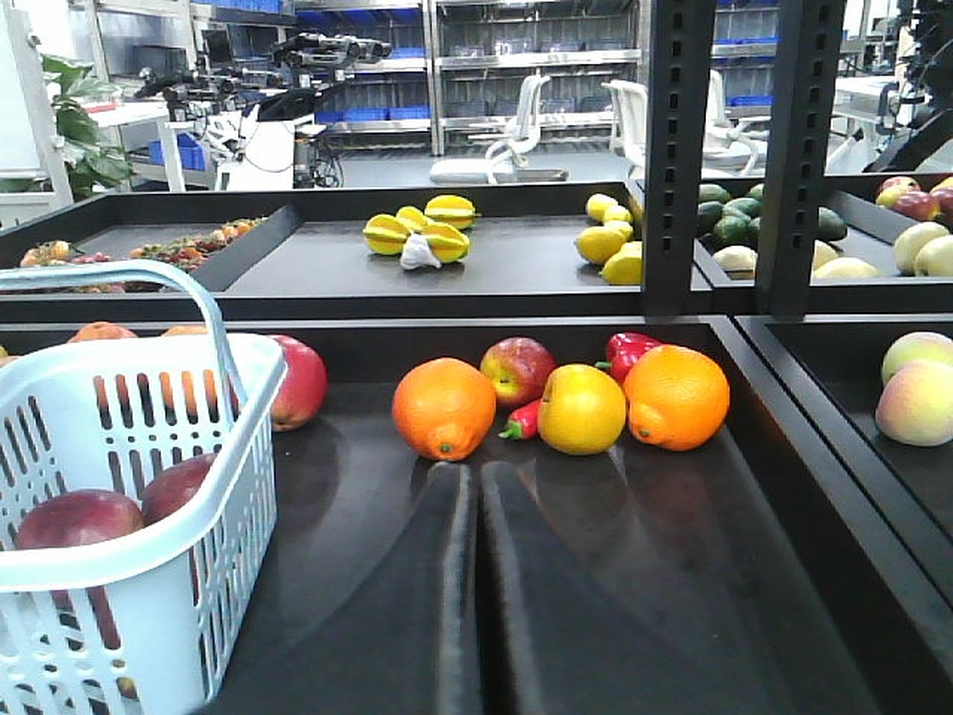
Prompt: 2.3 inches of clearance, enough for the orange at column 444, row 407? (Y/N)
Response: N.

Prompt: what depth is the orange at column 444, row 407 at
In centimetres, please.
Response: It's 65.3 centimetres away.

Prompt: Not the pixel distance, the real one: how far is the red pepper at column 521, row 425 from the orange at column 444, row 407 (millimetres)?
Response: Best guess: 90 millimetres.

